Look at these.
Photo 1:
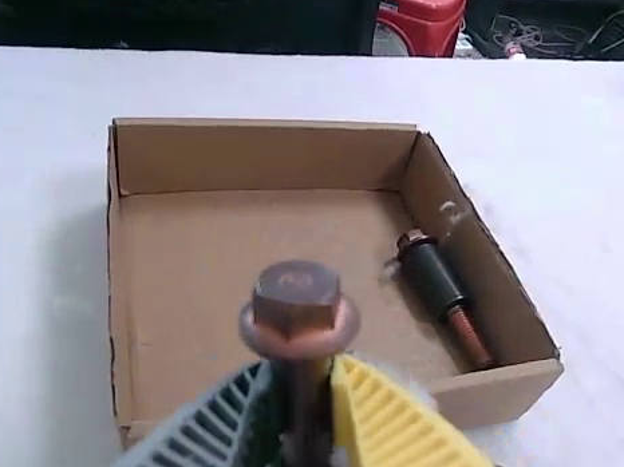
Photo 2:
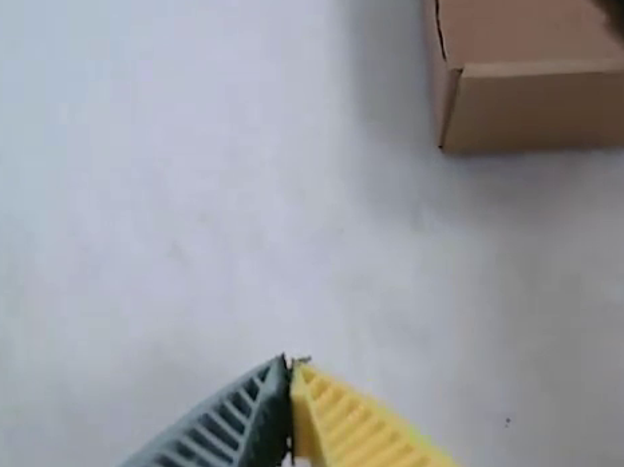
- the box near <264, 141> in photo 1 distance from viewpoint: 30.2 cm
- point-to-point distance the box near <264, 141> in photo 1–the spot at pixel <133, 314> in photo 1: 10.6 cm
